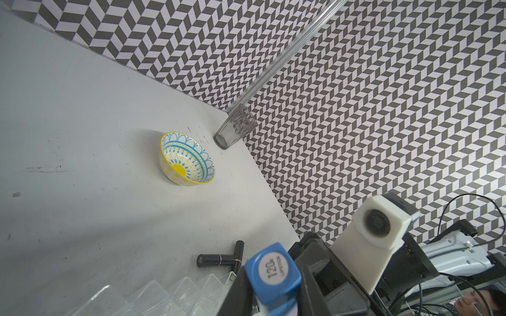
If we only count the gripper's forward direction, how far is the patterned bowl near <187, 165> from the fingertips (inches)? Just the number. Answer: 12.0
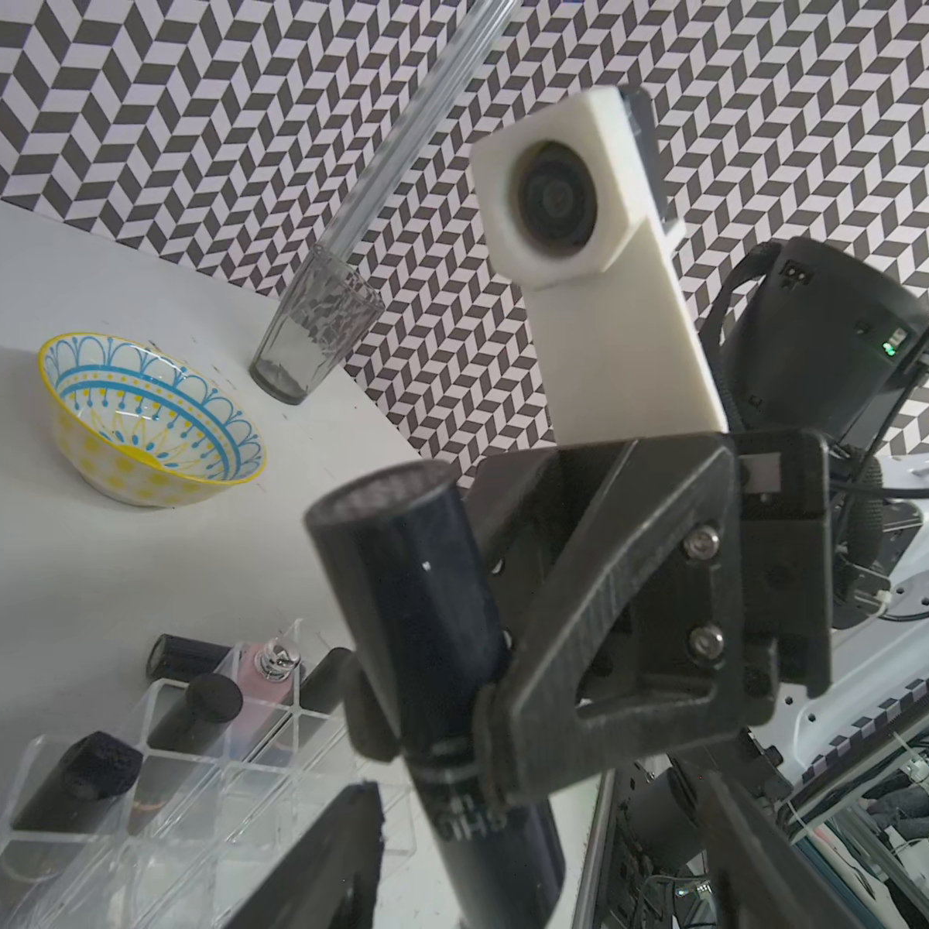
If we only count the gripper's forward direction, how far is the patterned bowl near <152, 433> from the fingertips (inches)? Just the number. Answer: 10.8
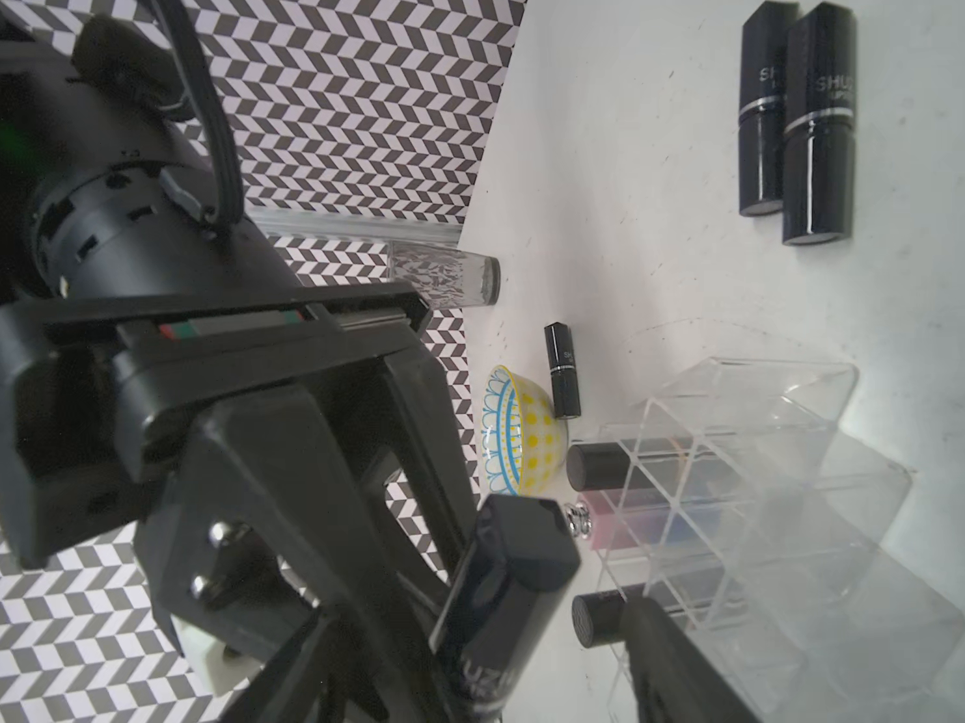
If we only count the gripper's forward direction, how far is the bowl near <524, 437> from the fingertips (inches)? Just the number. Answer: 8.9
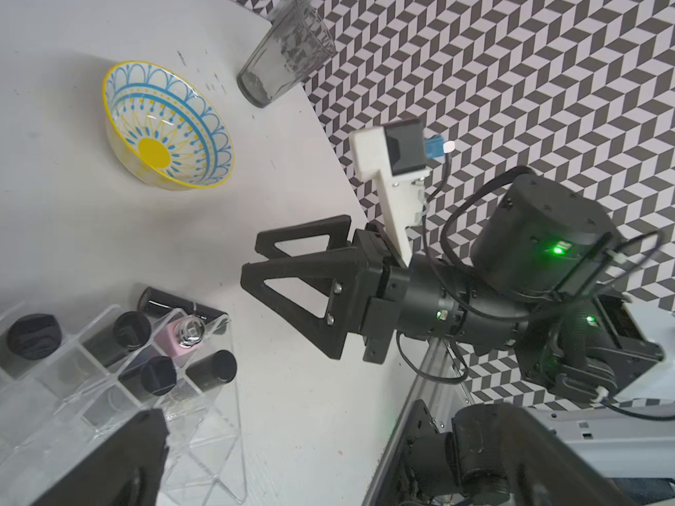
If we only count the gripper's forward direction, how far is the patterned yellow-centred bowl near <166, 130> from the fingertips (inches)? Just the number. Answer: 11.6
